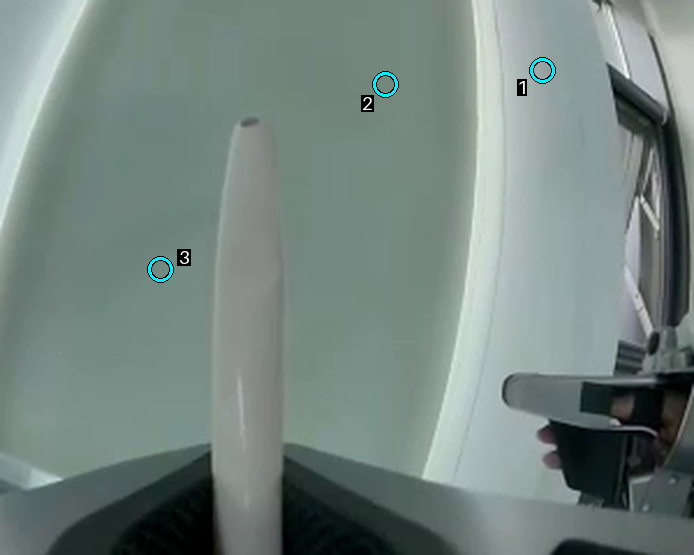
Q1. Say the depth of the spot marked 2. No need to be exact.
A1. 24 inches

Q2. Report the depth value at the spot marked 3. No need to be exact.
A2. 18 inches

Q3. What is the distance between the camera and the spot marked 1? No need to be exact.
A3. 21 inches

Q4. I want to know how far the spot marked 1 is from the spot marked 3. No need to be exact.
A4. 28 inches

